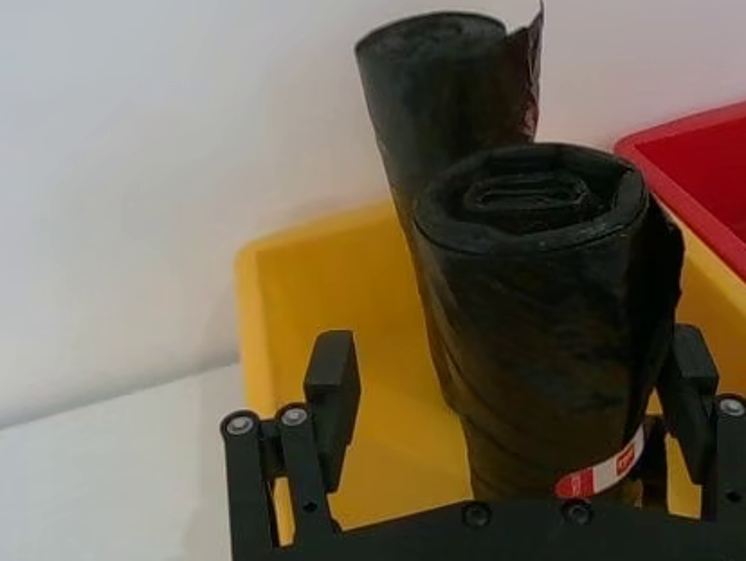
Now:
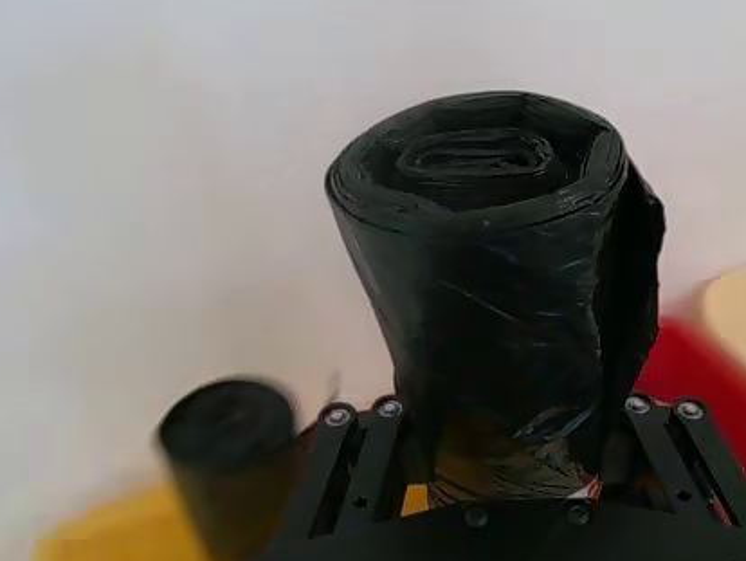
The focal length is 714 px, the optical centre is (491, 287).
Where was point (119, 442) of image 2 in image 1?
[319, 155]
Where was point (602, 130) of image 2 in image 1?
on the gripper
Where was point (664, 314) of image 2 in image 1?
out of view
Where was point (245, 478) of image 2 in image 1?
[464, 64]
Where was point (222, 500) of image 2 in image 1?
[438, 93]
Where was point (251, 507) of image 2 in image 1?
[468, 108]
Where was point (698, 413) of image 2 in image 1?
on the gripper
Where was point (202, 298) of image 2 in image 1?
out of view
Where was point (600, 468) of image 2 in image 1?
moved
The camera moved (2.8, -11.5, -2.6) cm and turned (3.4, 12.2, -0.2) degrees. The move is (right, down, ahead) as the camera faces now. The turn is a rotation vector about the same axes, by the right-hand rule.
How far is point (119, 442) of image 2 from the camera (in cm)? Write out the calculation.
Match in image 1: (319, 155)
Lens distortion: small
With the camera's turn undone = (319, 155) rotated by (-3.4, -12.2, 0.2) degrees = (150, 189)
Disparity in y = 189 - 442 = -253 px
Pixels from centre = 189 - 287 = -98 px
Depth = (focal length * move down - pixels from centre * move ahead) / disparity = (714 * (-11.5) - (-98) * (-2.6)) / (-253) = (-8211 - 254.8) / (-253) = -8465.8 / (-253) = 33.5 cm
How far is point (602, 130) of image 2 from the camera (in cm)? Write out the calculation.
Match in image 1: it moves with the camera, so can't triangulate
Estimated depth ~ 12.4 cm
